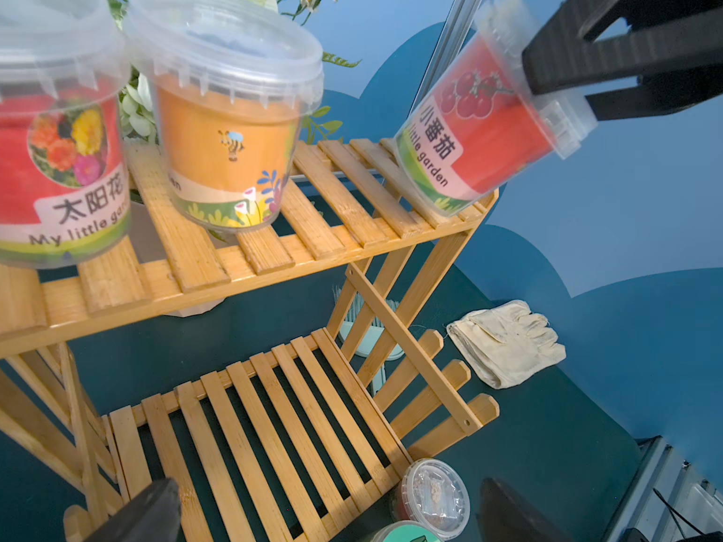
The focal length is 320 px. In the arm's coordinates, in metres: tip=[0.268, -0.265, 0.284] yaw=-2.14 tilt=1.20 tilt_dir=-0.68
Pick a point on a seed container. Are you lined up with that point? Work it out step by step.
Seed container: pixel (479, 126)
Going straight down, the gripper lands: below the image
Offset right in the image ≈ 0.050 m
Offset up in the image ≈ 0.119 m
Image right, in the arm's axes = (cos(yaw), sin(yaw)) = (cos(-2.14), sin(-2.14)) = (-0.539, -0.842)
Image up, in the arm's axes = (-sin(yaw), cos(yaw)) = (0.842, -0.539)
Move = offset right · image right + offset up · image up = 0.050 · (-0.539, -0.842) + 0.119 · (0.842, -0.539) = (0.073, -0.106) m
Target = tip + move = (0.268, -0.265) + (0.073, -0.106) = (0.341, -0.371) m
Distance to move = √(0.073² + (-0.106)²) = 0.129 m
Lined up (within 0.02 m)? 0.129 ≥ 0.02, so no
